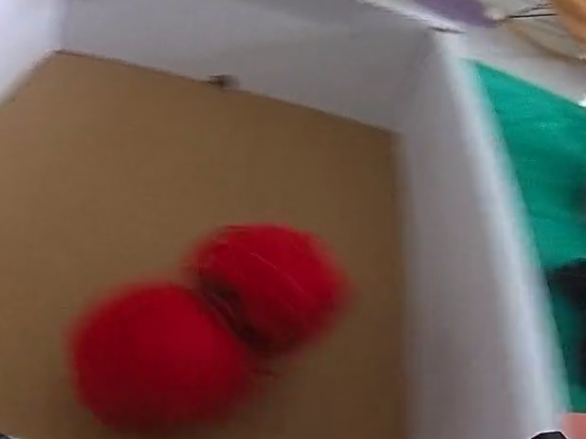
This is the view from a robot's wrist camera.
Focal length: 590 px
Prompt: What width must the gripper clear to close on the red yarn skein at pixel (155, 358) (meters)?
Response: From the image, the width of the red yarn skein at pixel (155, 358) is estimated at 0.060 meters.

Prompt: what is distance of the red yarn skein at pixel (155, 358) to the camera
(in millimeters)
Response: The distance from the camera to the red yarn skein at pixel (155, 358) is 198 millimeters.

